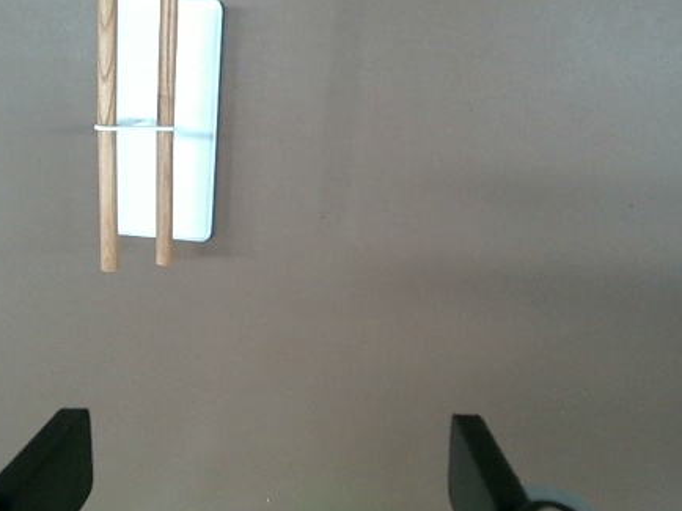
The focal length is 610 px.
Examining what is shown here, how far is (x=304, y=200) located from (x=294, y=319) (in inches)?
5.05

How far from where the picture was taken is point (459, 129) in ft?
1.966

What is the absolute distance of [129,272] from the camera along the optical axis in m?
0.631

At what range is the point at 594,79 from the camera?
589mm

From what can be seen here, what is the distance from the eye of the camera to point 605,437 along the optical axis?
2.252 ft

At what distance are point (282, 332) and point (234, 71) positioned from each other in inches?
10.74

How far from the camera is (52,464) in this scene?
0.129m

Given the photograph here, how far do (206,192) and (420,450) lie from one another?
0.365 metres

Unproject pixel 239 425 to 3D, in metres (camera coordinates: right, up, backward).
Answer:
(-0.112, -0.186, -0.678)

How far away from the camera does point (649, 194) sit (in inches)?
24.34

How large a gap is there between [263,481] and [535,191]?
43.3 cm

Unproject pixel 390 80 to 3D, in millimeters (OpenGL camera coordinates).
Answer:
(48, 170, -585)

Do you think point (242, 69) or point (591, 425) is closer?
point (242, 69)

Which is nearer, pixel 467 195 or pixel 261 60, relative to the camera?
pixel 261 60

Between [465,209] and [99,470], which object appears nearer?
[465,209]

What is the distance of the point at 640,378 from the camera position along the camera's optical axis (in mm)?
669

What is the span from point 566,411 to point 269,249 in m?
0.364

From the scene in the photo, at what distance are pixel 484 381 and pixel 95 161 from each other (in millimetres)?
468

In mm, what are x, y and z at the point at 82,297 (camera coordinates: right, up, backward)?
(-275, -45, -637)

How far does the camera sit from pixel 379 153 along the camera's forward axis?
60.4 centimetres

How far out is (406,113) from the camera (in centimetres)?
59.4
